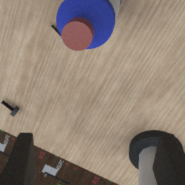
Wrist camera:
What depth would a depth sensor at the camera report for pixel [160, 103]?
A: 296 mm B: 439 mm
B
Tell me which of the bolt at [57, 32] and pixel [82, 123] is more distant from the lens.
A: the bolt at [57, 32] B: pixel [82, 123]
B
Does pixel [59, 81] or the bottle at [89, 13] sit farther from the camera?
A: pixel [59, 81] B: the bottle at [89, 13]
A
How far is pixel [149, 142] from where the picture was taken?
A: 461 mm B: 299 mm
A
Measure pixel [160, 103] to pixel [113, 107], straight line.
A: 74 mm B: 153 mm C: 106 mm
A
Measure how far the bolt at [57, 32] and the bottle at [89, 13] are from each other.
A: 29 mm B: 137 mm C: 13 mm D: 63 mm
B
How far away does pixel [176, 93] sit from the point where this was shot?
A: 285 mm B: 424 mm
B
